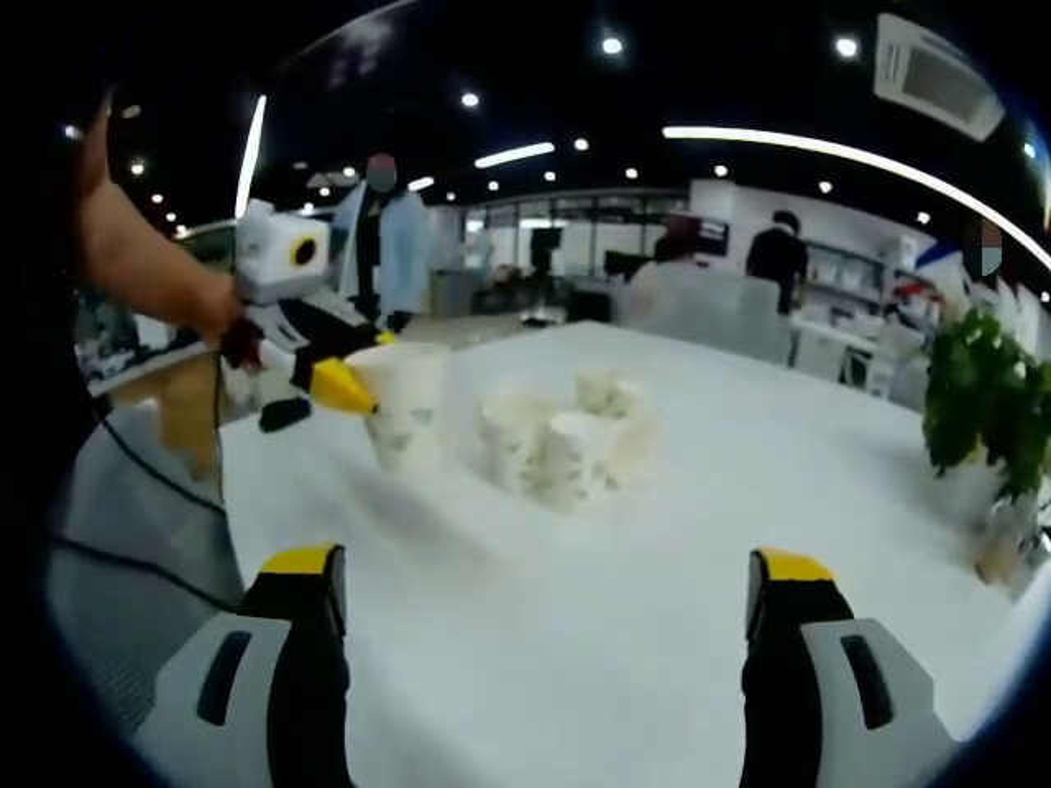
<question>Set the gripper width for the paper cup near (509, 419): how wide is it?</question>
<answer>~0.063 m</answer>
<question>What is the true length of the paper cup near (509, 419), not its size in pixels?</question>
<answer>~0.097 m</answer>
<question>Tell me how far into the scene the paper cup near (509, 419) sits, measured from the camera.</question>
<answer>~0.329 m</answer>
